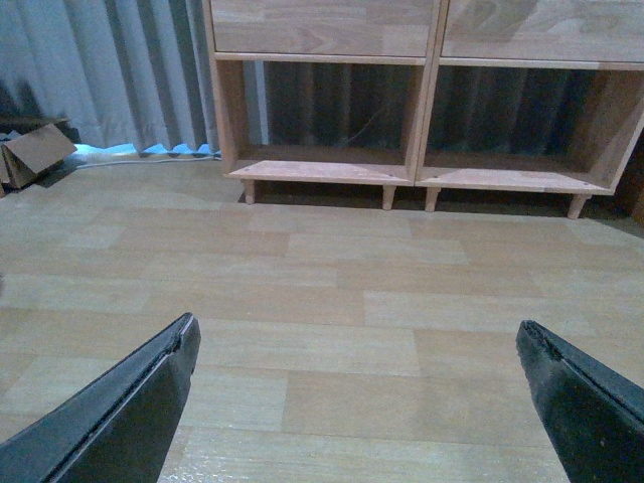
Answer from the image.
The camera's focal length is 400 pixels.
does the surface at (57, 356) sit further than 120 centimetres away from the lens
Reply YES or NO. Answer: NO
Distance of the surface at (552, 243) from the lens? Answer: approximately 115.1 centimetres
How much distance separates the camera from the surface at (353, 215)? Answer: approximately 126.2 centimetres
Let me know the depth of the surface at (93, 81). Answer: approximately 154.1 centimetres
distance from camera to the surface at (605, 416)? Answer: approximately 7.4 centimetres
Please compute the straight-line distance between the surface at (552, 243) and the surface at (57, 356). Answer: approximately 125.7 centimetres
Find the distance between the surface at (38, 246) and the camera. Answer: approximately 107.7 centimetres
